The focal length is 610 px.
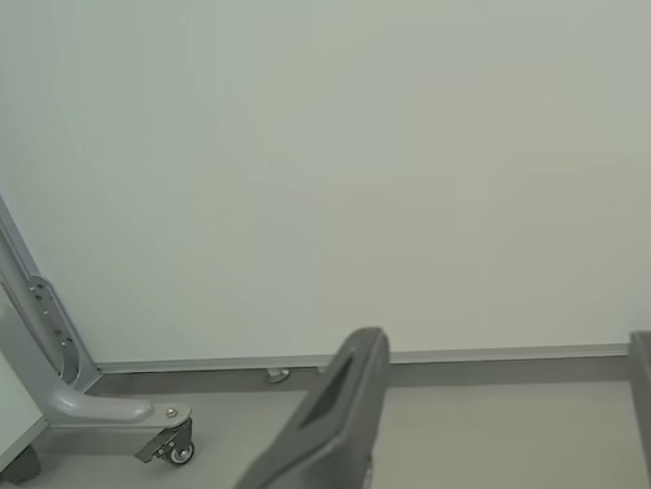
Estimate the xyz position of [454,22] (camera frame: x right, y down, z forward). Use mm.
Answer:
(138, -237, 652)

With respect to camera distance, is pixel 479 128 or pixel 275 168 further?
pixel 275 168

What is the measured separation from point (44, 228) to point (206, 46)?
37.4 cm

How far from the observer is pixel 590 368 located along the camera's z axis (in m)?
0.824

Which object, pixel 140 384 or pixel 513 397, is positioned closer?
pixel 513 397

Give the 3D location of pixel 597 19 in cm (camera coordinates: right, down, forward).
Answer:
(27.9, -23.8, 59.9)

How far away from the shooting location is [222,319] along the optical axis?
3.051 feet

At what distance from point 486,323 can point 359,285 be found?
179 millimetres

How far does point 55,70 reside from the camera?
83.4 cm

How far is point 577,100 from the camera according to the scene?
25.08 inches

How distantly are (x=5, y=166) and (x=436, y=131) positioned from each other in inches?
22.77

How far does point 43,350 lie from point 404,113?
0.618 m

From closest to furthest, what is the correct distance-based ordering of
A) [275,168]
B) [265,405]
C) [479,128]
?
[479,128] < [275,168] < [265,405]

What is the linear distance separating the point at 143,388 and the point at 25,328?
0.239 m

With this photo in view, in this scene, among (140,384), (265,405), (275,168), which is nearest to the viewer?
(275,168)

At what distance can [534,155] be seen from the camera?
678mm

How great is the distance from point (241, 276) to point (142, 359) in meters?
0.246

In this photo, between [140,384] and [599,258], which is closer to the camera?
[599,258]

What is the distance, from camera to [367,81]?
71.1 centimetres

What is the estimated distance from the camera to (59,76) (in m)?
0.835

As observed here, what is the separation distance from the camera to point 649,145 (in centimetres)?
62.8

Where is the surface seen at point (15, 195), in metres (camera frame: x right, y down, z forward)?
(-0.403, -0.062, 0.939)

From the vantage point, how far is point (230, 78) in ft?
2.506
